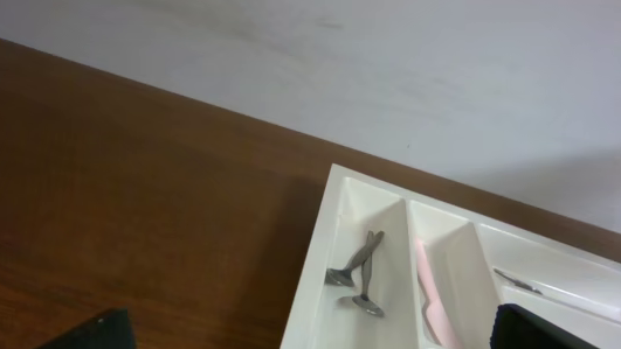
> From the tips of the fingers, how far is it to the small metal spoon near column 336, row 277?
263 millimeters
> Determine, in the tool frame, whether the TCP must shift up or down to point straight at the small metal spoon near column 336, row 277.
down
